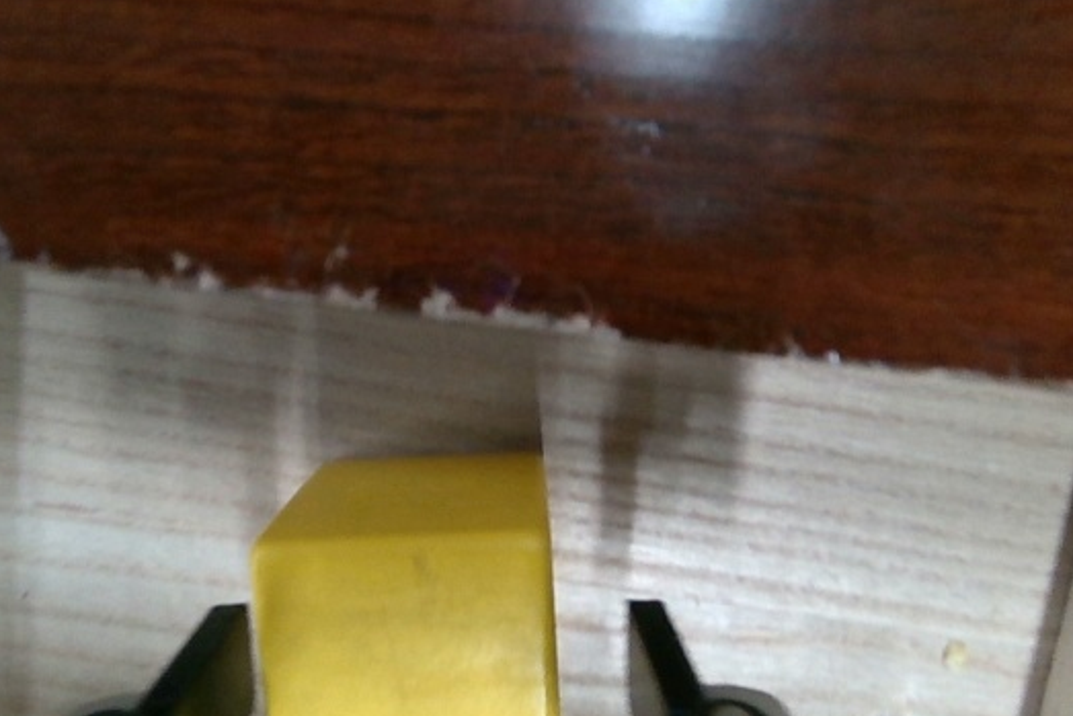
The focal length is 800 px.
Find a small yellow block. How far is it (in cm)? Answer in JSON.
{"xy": [401, 573], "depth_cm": 12.5}
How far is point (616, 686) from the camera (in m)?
0.177
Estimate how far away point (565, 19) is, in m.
0.079
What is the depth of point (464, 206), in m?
0.081
